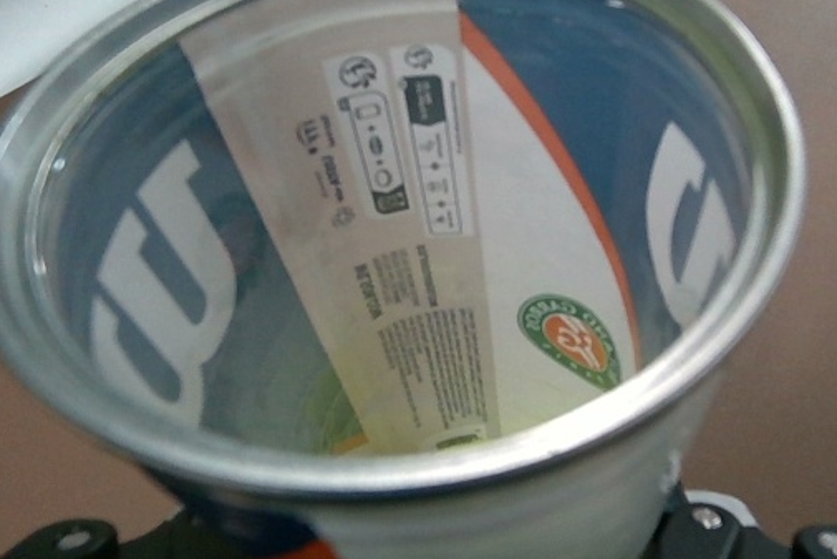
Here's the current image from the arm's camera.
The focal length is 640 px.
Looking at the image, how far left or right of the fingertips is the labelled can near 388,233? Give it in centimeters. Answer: 2.2 cm to the left.
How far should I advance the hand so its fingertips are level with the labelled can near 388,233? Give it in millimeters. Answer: 8 mm.
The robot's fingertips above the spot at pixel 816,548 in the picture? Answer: Yes.
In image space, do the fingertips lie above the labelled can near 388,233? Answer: No.
